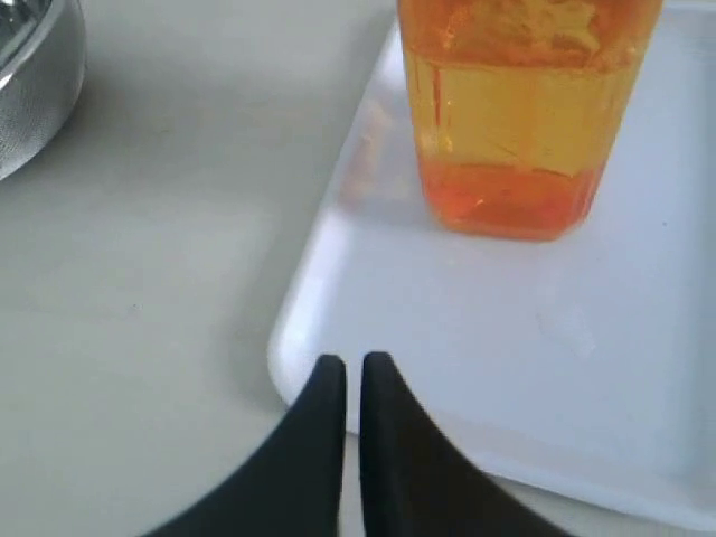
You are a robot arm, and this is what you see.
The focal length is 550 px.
- camera range to the point at column 704, row 431 (centimetres): 20.5
- the point at column 352, row 331 camera distance (centimetres): 25.2
- distance from camera to the point at column 21, row 208 (centimetres): 33.1
- the point at column 529, row 217–the point at column 284, row 212 distance (centimetres): 12.6
